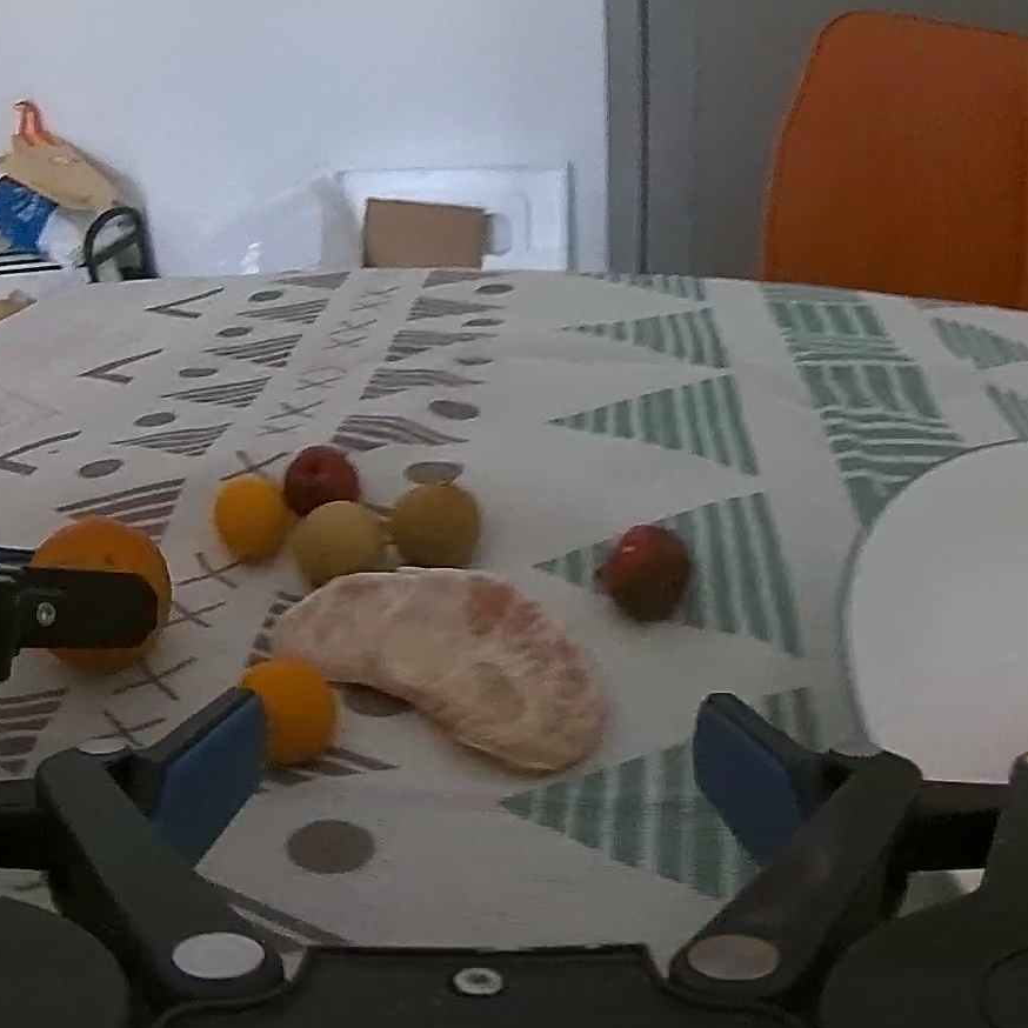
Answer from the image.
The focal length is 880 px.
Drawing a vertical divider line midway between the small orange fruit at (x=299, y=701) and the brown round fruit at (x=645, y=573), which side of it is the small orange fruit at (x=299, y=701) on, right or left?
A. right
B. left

B.

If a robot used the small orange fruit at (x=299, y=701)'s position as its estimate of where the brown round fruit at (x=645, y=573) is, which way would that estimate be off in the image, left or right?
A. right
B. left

B.

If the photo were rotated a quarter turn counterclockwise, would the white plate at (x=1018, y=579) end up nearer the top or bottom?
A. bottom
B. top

B.

